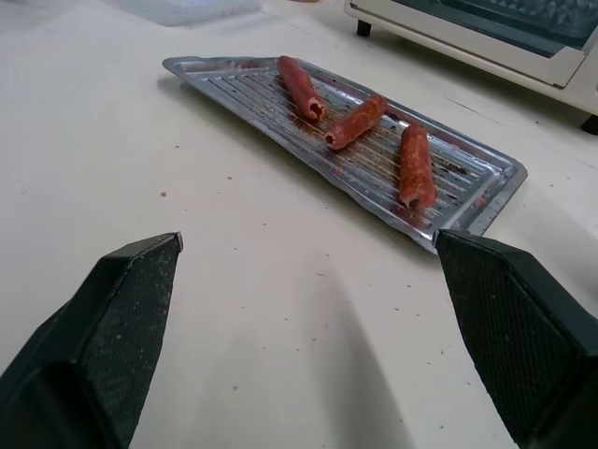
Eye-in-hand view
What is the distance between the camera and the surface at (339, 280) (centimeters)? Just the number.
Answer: 15.2
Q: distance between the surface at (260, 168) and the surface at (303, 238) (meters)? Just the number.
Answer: 0.055
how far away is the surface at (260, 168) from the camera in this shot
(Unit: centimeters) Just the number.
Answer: 20.3
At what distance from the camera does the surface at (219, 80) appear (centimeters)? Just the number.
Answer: 27.1
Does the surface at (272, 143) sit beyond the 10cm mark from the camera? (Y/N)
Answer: Y
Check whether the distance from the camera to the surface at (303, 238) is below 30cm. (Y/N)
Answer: Y
